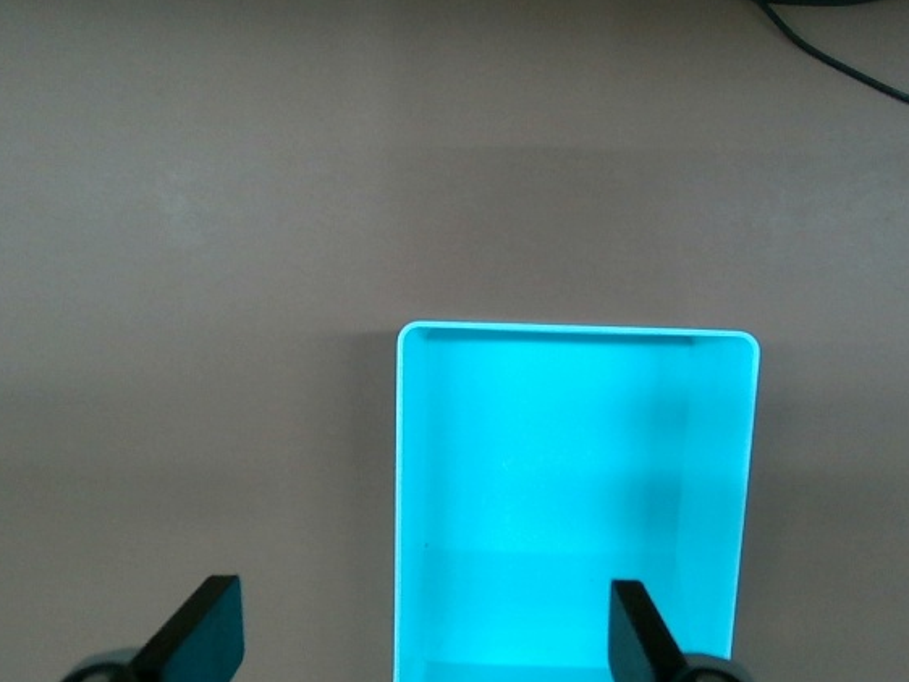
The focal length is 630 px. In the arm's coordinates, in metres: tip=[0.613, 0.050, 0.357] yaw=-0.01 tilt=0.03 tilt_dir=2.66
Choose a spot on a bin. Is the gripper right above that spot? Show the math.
Bin: at (574, 508)
Spot straight below the gripper: (465, 391)
Offset right in the image ≈ 0.090 m
Offset up in the image ≈ -0.102 m
Image right, in the arm's axes = (cos(yaw), sin(yaw)) = (cos(-0.01), sin(-0.01)) = (1.000, -0.010)
Image up, in the arm's axes = (-sin(yaw), cos(yaw)) = (0.010, 1.000)
Move = offset right × image right + offset up × image up = 0.090 × (1.000, -0.010) + (-0.102) × (0.010, 1.000) = (0.089, -0.103) m
Goal = tip + move = (0.613, 0.050) + (0.089, -0.103) = (0.702, -0.053) m
Length of the move = √(0.089² + (-0.103)²) = 0.136 m
Lined up (within 0.02 m)? 0.136 ≥ 0.02, so no
